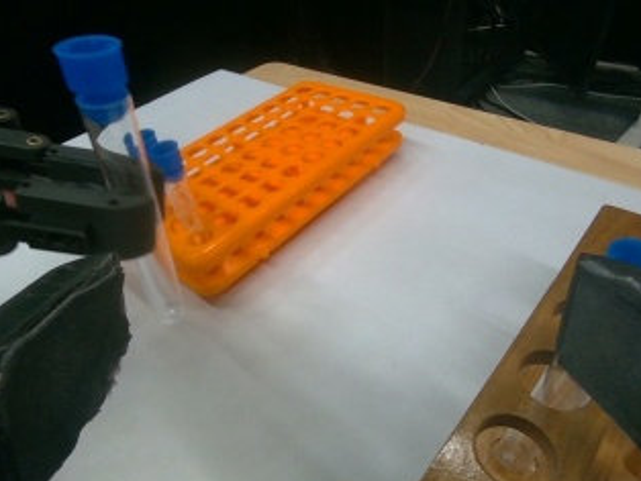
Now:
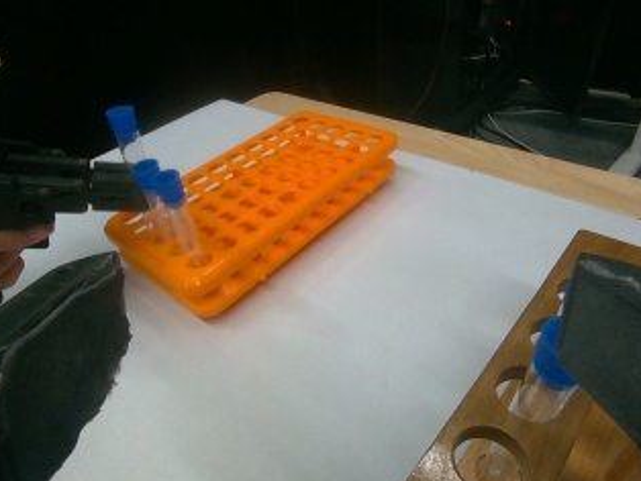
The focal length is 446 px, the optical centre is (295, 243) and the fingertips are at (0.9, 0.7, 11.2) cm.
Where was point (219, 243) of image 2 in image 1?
[220, 219]
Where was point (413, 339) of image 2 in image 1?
[423, 319]
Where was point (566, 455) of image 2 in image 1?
[596, 446]
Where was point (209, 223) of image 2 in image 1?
[209, 198]
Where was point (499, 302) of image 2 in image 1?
[514, 282]
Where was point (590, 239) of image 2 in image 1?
[616, 215]
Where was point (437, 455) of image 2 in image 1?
[458, 446]
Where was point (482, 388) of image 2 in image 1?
[505, 373]
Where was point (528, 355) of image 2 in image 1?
[554, 339]
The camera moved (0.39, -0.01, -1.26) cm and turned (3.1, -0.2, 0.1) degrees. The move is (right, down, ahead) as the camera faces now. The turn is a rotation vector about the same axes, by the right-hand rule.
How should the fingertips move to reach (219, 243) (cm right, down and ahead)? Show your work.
In image 1: (220, 219)
Lens distortion: small
Corrected for the turn = (220, 219) rotated by (-3.1, 0.2, -0.1) degrees = (222, 243)
Parallax in x = 222 - 219 = 3 px, too small to triangulate
Depth: about 31.8 cm
Right of the camera = (x - centre x) * depth / focal length = (219 - 295) * 31.8 / 446 = -5.4 cm
Down from the camera = (y - centre y) * depth / focal length = (243 - 243) * 31.8 / 446 = 0.0 cm
From the fingertips = (right, down, depth) - fingertips = (-5.4, 0.0, 31.8) - (0.9, 0.7, 11.2) = (-6.3, -0.7, 20.6) cm
If I closed now, would that point be between the fingertips? no
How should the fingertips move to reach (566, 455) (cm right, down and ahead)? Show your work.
In image 1: (596, 446)
Lens distortion: small
Corrected for the turn = (596, 446) rotated by (-3.1, 0.2, -0.1) degrees = (607, 476)
Parallax in x = 607 - 566 = 41 px
Pixels from centre = 607 - 295 = 312 px
Depth = (focal length * move right - pixels from centre * move ahead) / parallax = (446 * 0.39 - 312 * (-1.26)) / 41 = (173.94 - (-393.12)) / 41 = 567.06 / 41 = 13.8 cm
Right of the camera: about 8.5 cm
Down from the camera: about 6.7 cm
From the fingertips = (right, down, depth) - fingertips = (8.5, 6.7, 13.8) - (0.9, 0.7, 11.2) = (7.6, 6.0, 2.6) cm
If I closed now, would that point be between the fingertips? no
